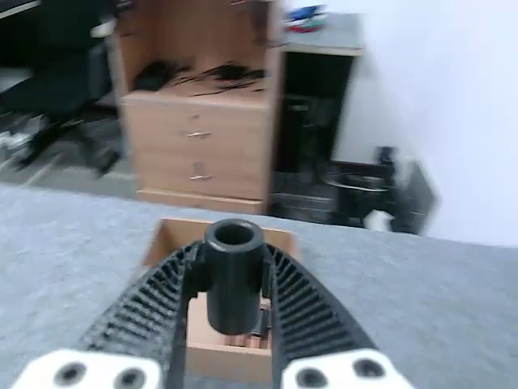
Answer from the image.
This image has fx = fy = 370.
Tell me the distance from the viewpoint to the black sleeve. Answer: roughly 12.3 centimeters
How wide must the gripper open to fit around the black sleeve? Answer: roughly 1.8 centimeters
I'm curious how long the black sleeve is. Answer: roughly 4.3 centimeters
